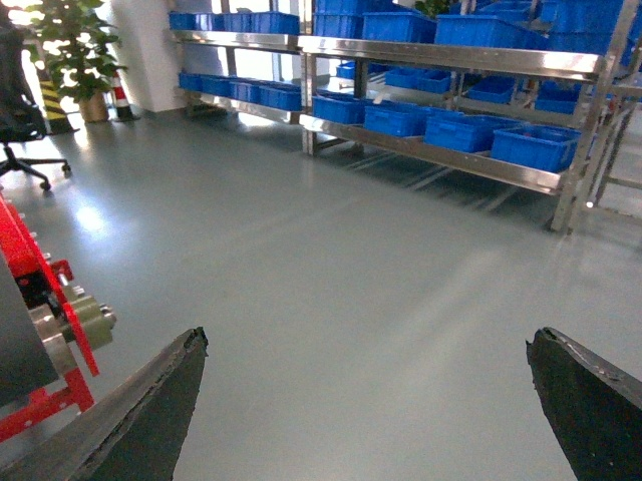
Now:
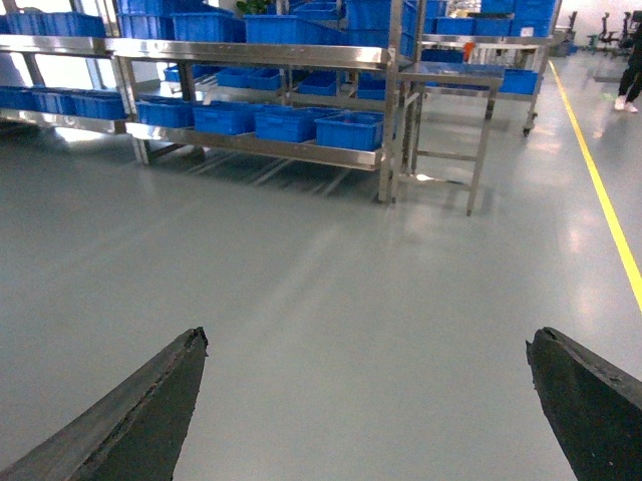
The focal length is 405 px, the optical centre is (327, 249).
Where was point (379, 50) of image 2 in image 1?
[594, 58]
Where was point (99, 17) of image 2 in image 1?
[297, 16]
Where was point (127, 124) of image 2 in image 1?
[301, 116]
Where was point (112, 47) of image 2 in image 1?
[300, 44]
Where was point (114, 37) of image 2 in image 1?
[306, 35]
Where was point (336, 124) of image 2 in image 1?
[518, 138]
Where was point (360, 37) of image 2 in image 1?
[565, 41]
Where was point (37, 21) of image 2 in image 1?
[246, 20]
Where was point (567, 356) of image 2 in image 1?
on the gripper
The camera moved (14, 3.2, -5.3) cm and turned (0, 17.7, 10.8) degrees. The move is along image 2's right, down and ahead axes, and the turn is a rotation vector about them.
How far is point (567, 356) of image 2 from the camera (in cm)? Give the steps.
Same point in image 1: it moves with the camera, so can't triangulate
Depth ≈ 8.5 cm
